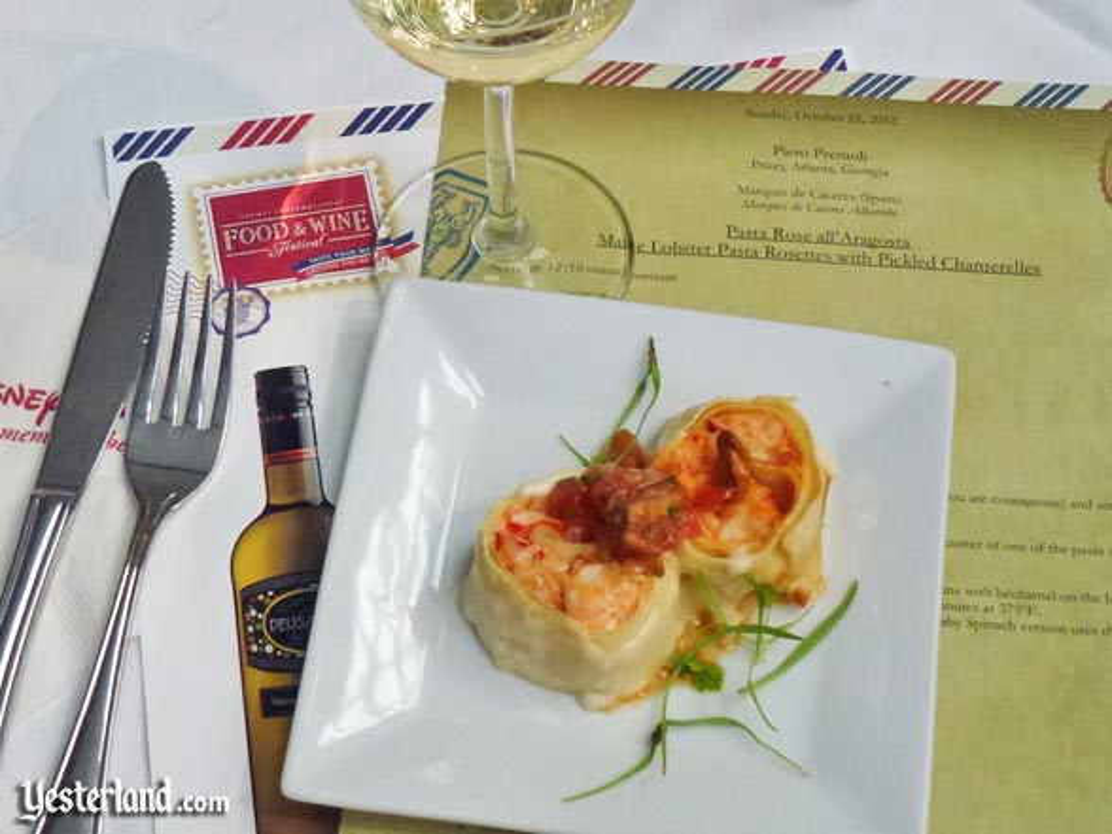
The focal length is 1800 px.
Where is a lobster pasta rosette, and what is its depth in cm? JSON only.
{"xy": [581, 581], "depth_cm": 43.9}
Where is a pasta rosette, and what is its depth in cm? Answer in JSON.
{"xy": [749, 496], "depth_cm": 45.2}
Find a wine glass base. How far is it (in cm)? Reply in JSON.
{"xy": [543, 248], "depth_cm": 52.4}
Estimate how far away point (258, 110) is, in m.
0.537
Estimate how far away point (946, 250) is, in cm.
51.7
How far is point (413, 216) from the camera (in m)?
0.522
